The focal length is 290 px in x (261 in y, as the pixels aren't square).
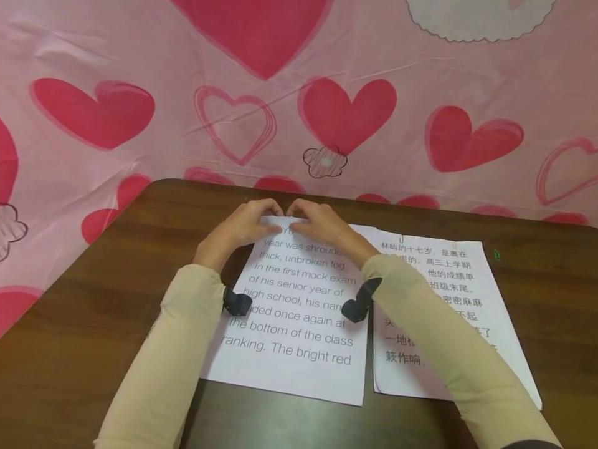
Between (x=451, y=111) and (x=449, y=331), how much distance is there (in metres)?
0.378

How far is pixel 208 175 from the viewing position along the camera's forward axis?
0.651 metres

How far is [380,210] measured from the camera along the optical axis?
63.1 centimetres

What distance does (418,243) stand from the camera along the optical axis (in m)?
0.528

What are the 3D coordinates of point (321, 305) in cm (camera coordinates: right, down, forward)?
(3.5, 13.7, 44.2)

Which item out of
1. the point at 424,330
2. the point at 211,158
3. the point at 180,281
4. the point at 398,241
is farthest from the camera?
the point at 211,158

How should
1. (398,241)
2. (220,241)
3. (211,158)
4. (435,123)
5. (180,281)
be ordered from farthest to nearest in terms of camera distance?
(211,158)
(398,241)
(435,123)
(220,241)
(180,281)

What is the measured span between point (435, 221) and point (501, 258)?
0.144m

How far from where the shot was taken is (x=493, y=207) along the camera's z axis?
1.869ft

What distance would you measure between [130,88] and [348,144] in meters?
0.363

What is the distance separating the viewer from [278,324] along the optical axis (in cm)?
42.2

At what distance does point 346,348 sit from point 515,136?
1.502 feet

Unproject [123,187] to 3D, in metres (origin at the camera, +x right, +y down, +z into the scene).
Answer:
(-0.338, -0.081, 0.604)

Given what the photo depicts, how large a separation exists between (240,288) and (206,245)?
10.1cm

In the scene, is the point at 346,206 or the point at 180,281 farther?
the point at 346,206

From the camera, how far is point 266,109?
0.502 m

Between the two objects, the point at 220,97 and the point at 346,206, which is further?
the point at 346,206

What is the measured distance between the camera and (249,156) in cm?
58.9

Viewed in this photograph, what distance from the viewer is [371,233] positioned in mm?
548

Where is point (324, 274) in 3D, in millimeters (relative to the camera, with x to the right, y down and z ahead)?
(43, 92, 481)

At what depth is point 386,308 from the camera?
1.100 ft

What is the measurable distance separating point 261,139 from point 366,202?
26.4cm

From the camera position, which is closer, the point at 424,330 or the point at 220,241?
the point at 424,330
